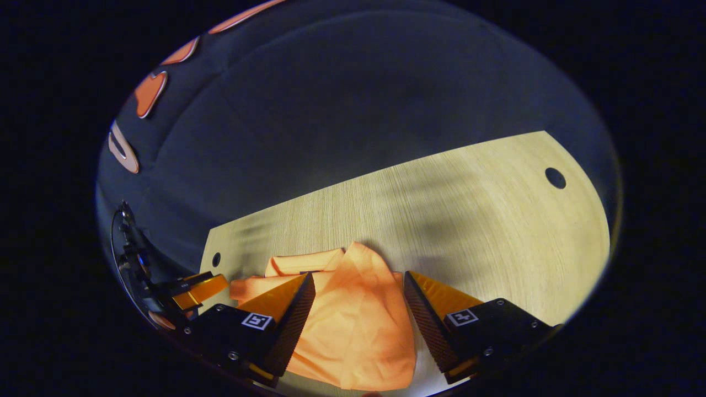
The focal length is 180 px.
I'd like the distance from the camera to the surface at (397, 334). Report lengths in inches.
5.4 in
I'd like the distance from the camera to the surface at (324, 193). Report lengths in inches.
13.2 in
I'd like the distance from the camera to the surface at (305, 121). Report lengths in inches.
7.9 in
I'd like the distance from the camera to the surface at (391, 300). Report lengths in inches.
6.5 in
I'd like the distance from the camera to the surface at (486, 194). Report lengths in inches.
7.8 in
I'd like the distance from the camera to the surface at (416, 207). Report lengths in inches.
9.4 in
